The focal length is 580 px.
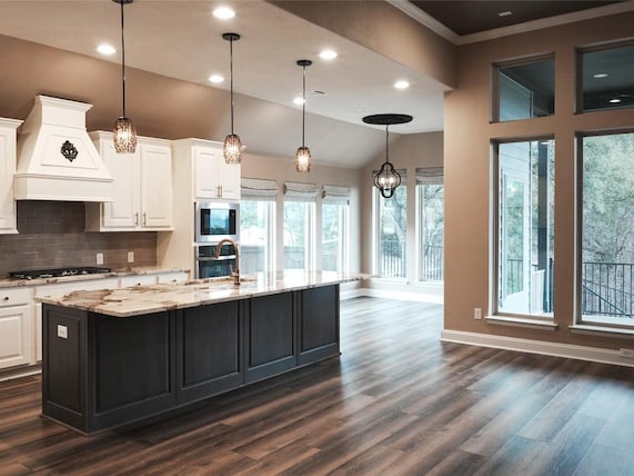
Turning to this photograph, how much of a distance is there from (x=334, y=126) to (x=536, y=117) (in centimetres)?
351

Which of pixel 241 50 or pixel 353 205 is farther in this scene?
pixel 353 205

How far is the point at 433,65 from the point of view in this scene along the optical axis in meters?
6.26

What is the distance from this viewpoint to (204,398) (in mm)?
4526

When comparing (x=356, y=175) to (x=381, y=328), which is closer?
(x=381, y=328)

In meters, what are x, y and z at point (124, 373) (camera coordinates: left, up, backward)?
(1.33, -0.93, -3.99)

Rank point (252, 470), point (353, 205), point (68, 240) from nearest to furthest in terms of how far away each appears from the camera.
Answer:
point (252, 470) → point (68, 240) → point (353, 205)

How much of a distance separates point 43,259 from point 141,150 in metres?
1.61

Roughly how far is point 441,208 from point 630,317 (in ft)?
14.9

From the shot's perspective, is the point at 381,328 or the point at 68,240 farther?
the point at 381,328

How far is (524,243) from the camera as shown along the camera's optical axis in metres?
6.55

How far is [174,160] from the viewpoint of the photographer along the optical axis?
697 cm

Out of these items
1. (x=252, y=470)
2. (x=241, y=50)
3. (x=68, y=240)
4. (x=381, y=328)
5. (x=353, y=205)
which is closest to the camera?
(x=252, y=470)

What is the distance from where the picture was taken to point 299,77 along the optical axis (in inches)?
241

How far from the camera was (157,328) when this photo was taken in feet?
13.7

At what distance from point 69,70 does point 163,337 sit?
9.36 ft

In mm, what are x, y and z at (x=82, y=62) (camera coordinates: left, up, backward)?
(2190, 1635, -5391)

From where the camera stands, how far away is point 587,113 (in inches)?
237

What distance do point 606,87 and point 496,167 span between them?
1.34 m

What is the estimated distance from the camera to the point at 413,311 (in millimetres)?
9073

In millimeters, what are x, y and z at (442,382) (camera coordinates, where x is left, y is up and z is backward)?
(-1112, -1275, -5194)

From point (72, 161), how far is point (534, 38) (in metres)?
4.95

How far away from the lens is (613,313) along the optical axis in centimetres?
600
